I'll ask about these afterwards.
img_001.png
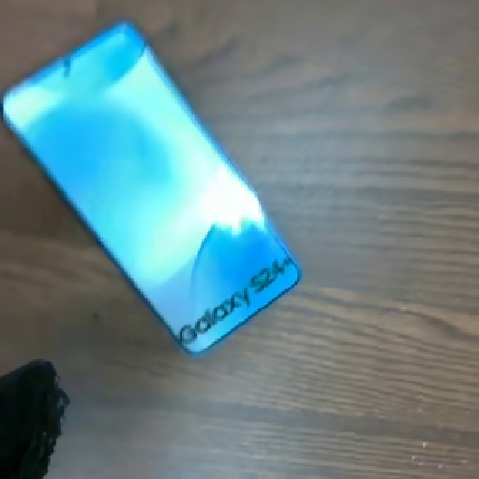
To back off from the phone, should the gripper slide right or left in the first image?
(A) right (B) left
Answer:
A
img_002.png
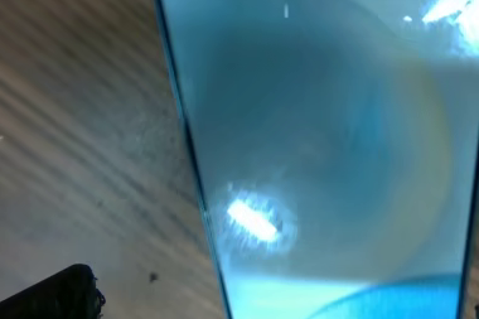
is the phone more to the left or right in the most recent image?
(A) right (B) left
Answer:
A
